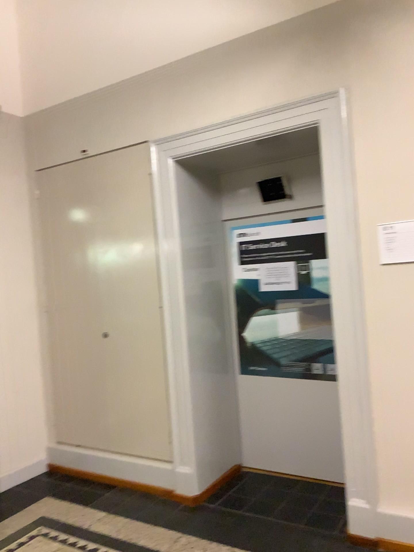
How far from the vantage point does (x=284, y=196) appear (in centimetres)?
341

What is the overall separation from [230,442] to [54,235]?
220 centimetres

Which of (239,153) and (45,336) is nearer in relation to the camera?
(239,153)

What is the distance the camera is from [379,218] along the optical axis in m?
2.44

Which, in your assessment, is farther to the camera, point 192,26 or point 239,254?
point 239,254

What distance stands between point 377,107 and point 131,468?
2938 mm

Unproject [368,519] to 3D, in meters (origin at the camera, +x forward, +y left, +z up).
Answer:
(2.49, -0.88, -1.36)

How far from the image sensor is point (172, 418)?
3.24 metres

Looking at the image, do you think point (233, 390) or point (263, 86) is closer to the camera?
point (263, 86)

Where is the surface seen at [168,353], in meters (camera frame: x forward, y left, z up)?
(3.23, 0.27, -0.59)

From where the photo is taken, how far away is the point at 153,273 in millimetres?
3314

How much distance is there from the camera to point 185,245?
3.18 m

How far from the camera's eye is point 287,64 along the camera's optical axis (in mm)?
2725

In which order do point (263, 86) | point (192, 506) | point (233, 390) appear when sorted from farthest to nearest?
point (233, 390) > point (192, 506) > point (263, 86)

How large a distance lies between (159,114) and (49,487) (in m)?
2.90

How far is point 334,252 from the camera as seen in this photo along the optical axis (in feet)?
8.34

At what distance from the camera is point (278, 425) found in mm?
3514

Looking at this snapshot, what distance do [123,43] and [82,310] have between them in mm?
2069

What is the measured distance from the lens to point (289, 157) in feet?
10.8

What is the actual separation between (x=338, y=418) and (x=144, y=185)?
2.15 metres

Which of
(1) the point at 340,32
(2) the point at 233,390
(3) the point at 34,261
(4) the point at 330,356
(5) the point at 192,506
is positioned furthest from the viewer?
(3) the point at 34,261

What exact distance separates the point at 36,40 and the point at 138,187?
1697 mm

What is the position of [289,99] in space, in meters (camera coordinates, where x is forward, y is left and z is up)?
(2.70, -0.49, 1.01)
